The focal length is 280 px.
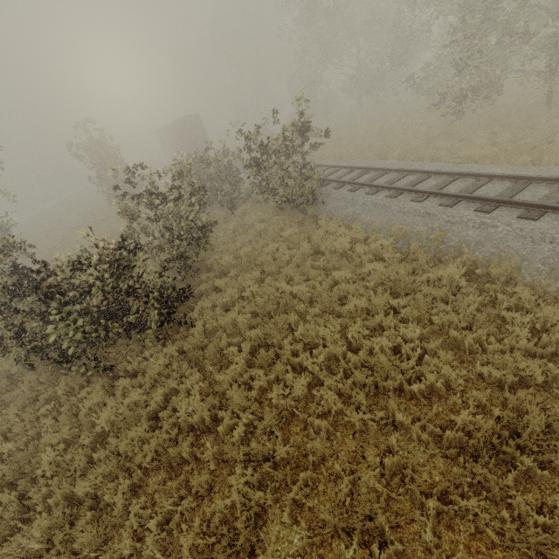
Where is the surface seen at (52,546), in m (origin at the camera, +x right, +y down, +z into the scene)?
(-3.92, 4.62, 4.84)

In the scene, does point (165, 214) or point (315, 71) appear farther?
point (315, 71)

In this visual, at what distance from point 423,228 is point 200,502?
27.6 feet

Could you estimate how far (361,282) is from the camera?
7633mm

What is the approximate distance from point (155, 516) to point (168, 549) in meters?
0.49

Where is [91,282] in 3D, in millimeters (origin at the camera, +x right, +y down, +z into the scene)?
(-4393, 71, 6523)

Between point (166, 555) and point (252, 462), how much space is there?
1721mm

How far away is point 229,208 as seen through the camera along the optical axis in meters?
15.2

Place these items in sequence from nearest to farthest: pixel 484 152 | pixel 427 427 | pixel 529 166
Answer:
1. pixel 427 427
2. pixel 529 166
3. pixel 484 152

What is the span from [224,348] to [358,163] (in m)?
12.7

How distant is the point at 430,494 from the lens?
388 centimetres

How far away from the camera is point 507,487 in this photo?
12.2 ft

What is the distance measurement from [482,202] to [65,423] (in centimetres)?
1226

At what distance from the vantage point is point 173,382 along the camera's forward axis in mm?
6789

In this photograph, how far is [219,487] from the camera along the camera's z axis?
15.7 ft

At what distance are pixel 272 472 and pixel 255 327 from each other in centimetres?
327

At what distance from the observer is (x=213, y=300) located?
29.6ft

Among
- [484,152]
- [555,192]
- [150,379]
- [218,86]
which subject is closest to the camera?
[150,379]

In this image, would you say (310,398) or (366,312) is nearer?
(310,398)

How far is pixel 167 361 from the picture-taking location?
23.6ft

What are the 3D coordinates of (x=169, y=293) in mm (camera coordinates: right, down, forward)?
(-3064, 400, 7750)

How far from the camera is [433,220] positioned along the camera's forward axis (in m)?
8.38
